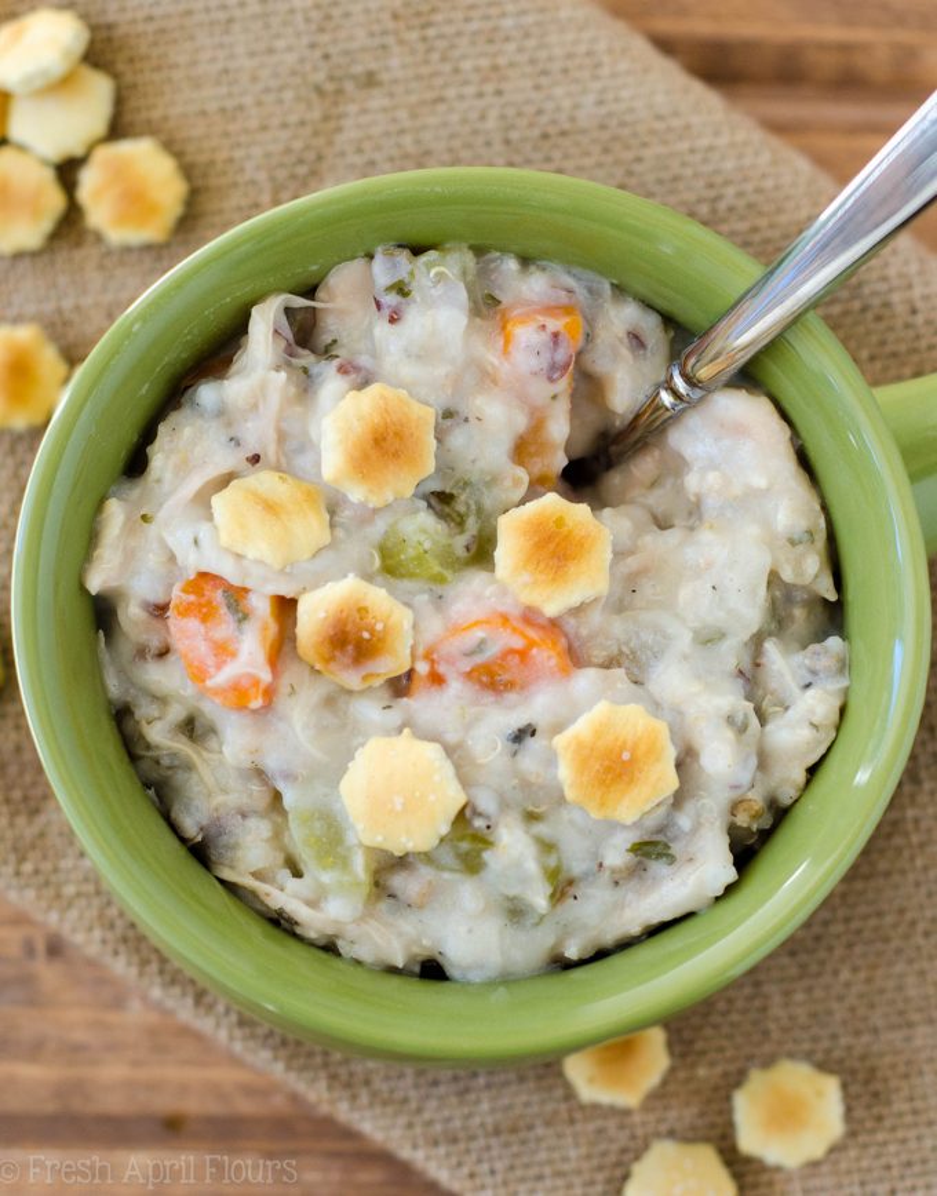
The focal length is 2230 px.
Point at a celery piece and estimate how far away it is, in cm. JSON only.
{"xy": [331, 852], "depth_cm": 31.1}
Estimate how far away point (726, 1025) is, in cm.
37.9
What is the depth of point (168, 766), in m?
0.323
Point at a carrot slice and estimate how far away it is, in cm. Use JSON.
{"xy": [546, 382], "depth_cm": 31.8}
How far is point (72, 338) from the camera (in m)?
0.380
